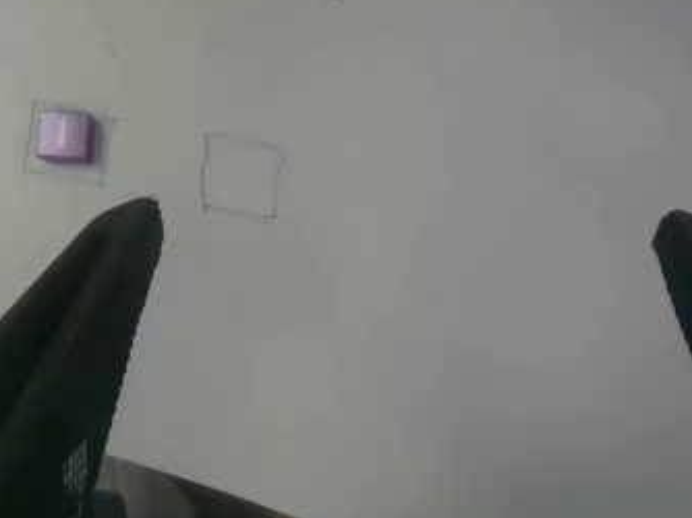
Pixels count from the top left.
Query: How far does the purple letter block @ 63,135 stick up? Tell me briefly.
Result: Its top is 0.016 m up.
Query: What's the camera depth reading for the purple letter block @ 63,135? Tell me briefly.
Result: 0.410 m from the camera.
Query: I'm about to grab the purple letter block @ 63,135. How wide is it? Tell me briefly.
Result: I'd estimate 0.032 m.
